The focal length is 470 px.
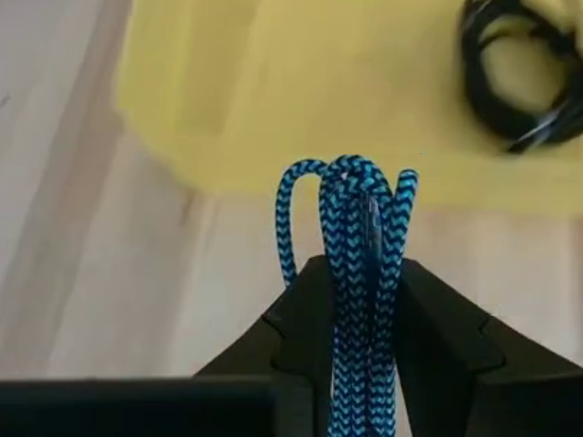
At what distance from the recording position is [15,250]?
198 millimetres

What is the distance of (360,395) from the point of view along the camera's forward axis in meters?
0.10

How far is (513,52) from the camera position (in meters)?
0.25

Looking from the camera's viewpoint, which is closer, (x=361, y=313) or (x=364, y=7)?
(x=361, y=313)

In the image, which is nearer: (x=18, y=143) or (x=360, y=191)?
(x=360, y=191)

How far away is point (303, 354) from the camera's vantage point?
0.06 meters

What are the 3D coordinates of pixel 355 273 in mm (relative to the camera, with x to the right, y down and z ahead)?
(13, 11, 95)

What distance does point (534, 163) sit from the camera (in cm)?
23.3

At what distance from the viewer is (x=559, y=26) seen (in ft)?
0.80

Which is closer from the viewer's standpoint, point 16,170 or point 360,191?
point 360,191

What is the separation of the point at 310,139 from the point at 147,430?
19.6 cm

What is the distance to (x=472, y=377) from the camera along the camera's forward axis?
0.193 ft

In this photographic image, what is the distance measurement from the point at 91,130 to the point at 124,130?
0.01 meters

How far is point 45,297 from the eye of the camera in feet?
0.64

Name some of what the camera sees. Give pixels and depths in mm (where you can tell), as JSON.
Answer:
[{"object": "bin", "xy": [297, 77], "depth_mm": 235}, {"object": "teal-and-black braided cord", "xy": [349, 206]}]

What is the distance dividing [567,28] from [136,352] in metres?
0.27

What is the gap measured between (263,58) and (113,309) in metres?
0.14

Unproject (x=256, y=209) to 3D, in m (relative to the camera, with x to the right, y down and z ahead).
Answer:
(-0.015, -0.004, 0.212)
